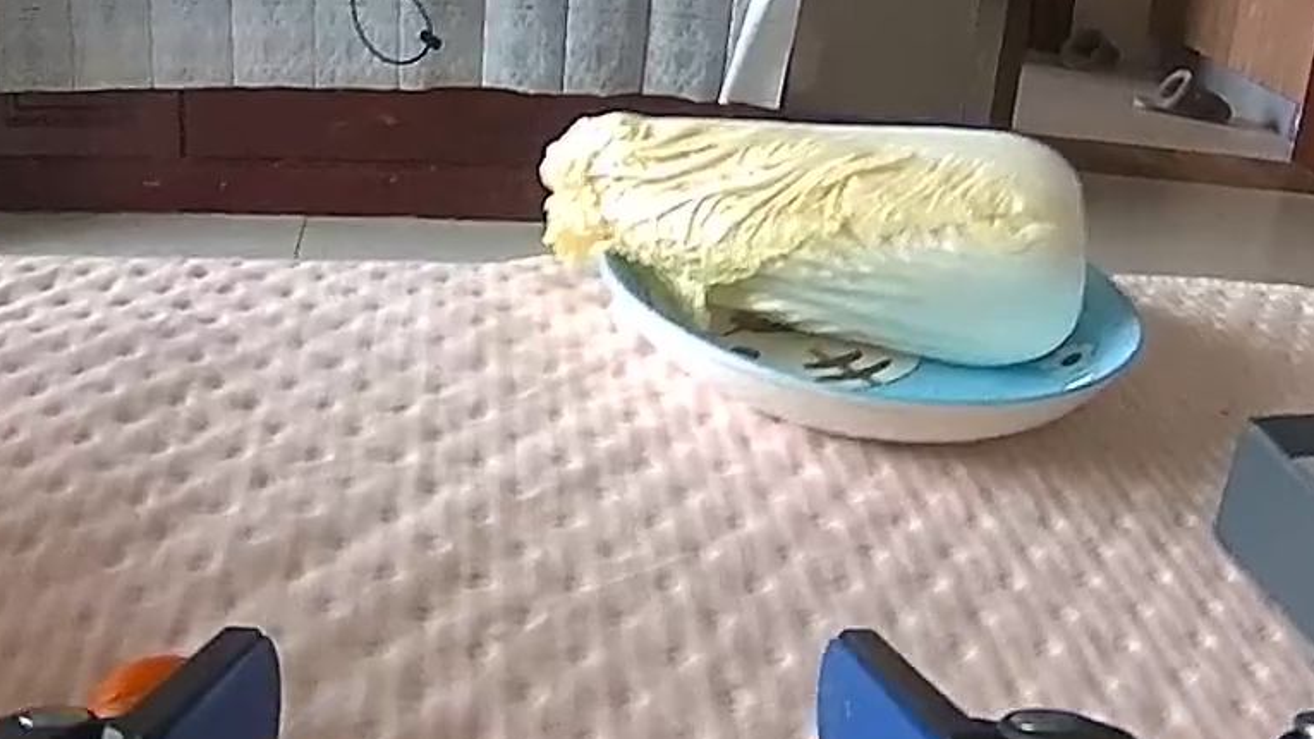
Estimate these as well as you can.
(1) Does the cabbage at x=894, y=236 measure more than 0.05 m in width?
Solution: Yep
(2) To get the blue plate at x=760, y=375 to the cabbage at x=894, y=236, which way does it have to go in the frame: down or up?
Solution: Up
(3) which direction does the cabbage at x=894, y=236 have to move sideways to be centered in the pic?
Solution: Left
